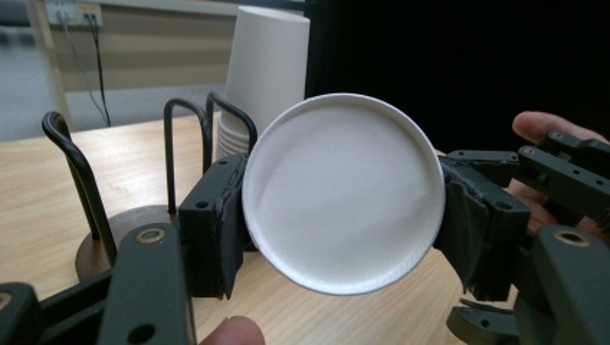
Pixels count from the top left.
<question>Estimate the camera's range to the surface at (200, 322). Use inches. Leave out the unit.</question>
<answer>8.9</answer>
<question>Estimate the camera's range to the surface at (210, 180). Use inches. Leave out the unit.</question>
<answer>3.4</answer>
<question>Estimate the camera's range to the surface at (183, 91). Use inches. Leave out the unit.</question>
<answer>95.6</answer>
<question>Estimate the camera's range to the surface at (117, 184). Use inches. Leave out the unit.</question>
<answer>13.5</answer>
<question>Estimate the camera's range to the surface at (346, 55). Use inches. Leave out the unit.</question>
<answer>54.4</answer>
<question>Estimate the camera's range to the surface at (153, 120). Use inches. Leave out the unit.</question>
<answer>77.0</answer>
